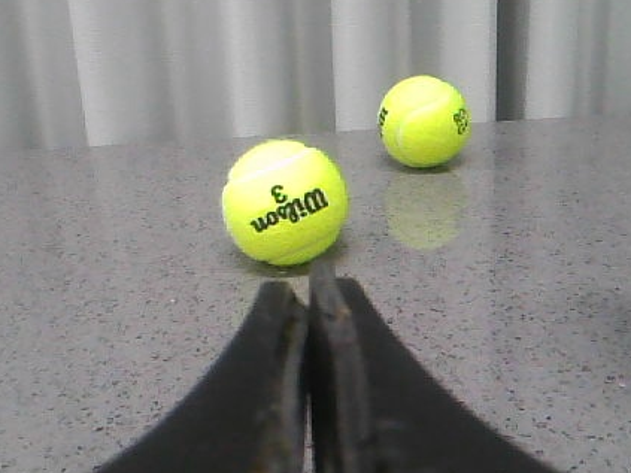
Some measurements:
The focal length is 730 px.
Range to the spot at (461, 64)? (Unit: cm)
Approximately 66.0 cm
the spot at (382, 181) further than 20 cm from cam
Yes
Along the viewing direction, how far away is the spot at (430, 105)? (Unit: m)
Approximately 0.518 m
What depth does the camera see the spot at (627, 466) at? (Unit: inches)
Approximately 9.9 in
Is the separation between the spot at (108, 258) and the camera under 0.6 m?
Yes
